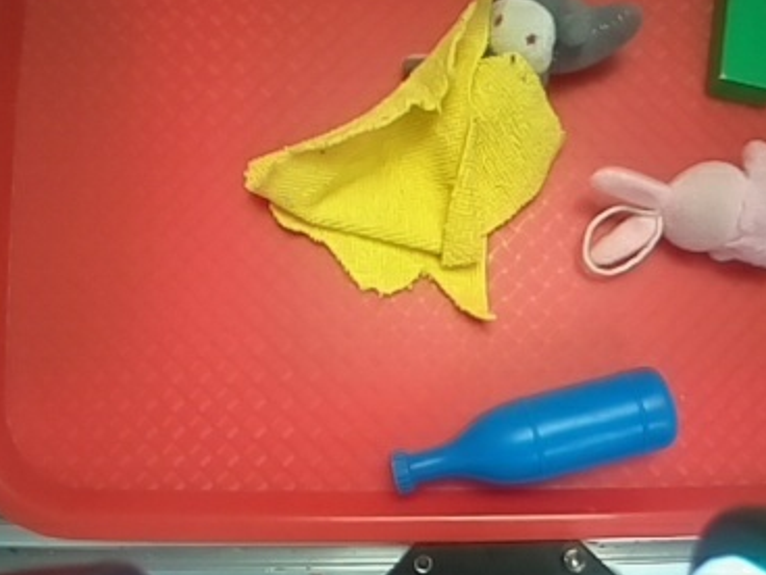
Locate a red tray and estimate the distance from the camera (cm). <21, 273>, 28.1 cm
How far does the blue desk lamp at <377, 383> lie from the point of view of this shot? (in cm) I don't see the blue desk lamp anywhere in the frame.
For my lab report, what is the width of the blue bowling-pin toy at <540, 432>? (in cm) I'd put it at 3.3 cm.
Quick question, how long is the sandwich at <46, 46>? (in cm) I can't see the sandwich here.
